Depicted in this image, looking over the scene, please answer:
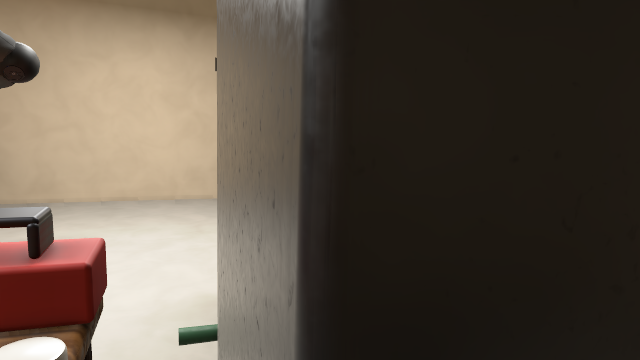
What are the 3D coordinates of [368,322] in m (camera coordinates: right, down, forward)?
(0.057, 0.168, 0.522)

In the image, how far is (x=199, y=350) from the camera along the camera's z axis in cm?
228.7

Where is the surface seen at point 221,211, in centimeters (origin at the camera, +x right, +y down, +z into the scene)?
(-33.8, 10.8, 151.7)

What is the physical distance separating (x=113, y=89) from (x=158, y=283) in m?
3.314

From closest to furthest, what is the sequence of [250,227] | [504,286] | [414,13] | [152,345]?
1. [414,13]
2. [504,286]
3. [250,227]
4. [152,345]

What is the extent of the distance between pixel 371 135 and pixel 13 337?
2.401 feet

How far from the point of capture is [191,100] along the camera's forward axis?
5772 millimetres

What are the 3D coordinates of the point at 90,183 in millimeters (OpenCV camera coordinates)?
(-2890, 44, 5570)

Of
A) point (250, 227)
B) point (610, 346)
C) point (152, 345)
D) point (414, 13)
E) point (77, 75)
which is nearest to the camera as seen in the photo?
point (414, 13)

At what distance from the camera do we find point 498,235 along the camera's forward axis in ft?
1.832

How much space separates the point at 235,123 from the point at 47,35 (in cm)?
529.0

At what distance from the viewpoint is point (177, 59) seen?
564.2 cm

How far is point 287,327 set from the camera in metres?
0.583

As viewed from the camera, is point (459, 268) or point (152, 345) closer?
point (459, 268)

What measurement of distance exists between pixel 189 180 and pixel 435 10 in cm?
576.0

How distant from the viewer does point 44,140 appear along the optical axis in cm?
534.3

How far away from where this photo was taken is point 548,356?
0.618 m

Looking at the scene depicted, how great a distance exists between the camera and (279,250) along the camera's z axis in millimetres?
624

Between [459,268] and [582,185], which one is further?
[582,185]

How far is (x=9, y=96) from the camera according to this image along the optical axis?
516.4cm

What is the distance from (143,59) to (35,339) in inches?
218.08

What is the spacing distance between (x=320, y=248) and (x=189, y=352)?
2.051 m

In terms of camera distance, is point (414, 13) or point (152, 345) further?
point (152, 345)
